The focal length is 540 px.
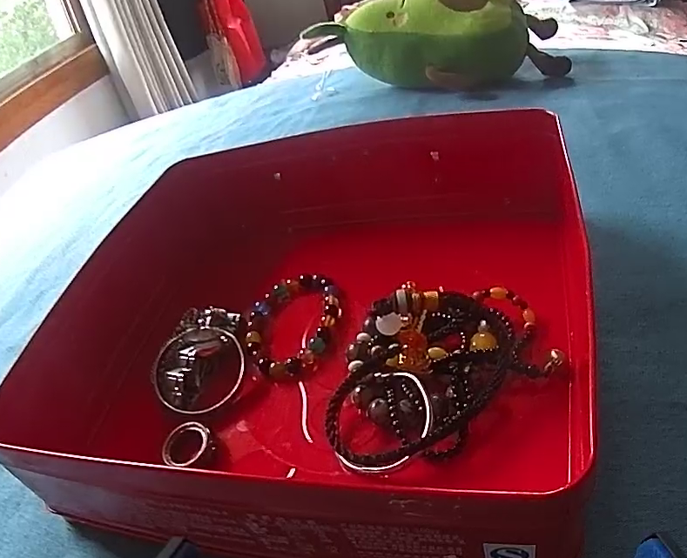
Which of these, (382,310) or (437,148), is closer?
(382,310)

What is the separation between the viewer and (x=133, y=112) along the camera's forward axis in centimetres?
193.1

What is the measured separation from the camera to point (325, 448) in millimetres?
218

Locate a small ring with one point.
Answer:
(189, 445)

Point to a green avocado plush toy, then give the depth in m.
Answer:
[437,37], 0.471 m

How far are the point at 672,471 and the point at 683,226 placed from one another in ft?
0.548

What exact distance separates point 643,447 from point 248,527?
0.150m

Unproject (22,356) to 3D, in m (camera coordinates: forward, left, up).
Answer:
(0.228, 0.159, -0.029)

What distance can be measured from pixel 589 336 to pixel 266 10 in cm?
286.8

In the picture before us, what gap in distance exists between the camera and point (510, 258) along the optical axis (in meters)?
0.285

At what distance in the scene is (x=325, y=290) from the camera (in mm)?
299

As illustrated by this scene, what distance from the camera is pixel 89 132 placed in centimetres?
176.5

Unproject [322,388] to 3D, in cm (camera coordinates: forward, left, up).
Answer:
(24.6, 1.0, -5.1)

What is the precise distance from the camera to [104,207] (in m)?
0.534

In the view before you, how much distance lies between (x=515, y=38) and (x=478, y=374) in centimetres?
38.8

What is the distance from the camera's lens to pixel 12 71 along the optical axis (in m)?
1.516

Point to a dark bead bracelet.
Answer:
[298,329]

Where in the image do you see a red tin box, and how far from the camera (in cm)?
[367, 159], 32.0 cm

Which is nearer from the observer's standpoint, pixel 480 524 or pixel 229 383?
pixel 480 524

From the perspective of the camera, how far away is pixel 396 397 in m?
0.217

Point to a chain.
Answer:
(198, 364)

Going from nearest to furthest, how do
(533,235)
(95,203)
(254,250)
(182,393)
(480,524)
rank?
1. (480,524)
2. (182,393)
3. (533,235)
4. (254,250)
5. (95,203)
